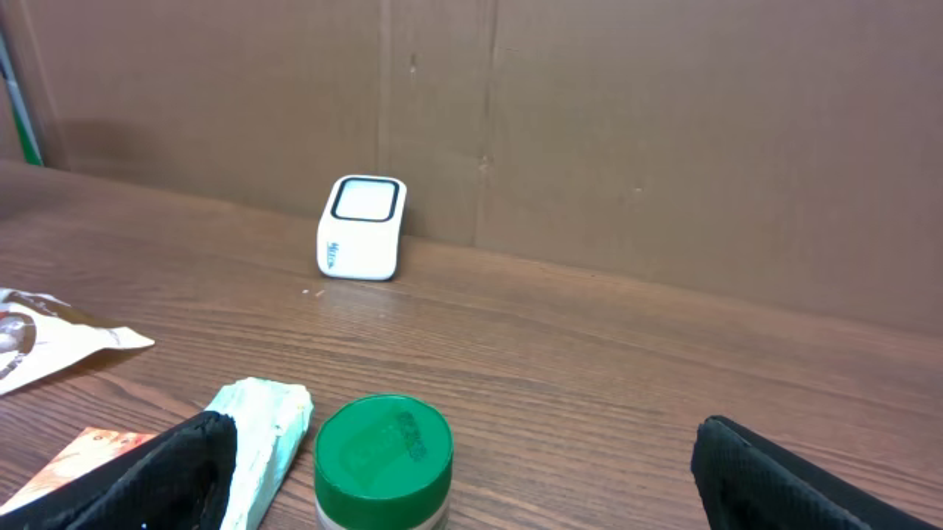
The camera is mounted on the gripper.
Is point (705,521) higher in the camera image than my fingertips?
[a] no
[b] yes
a
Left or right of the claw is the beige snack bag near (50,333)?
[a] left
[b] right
a
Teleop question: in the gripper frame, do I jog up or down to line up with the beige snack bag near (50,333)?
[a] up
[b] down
b
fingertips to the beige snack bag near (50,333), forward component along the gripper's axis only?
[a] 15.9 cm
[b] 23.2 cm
b
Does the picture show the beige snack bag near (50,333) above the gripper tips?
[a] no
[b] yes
b
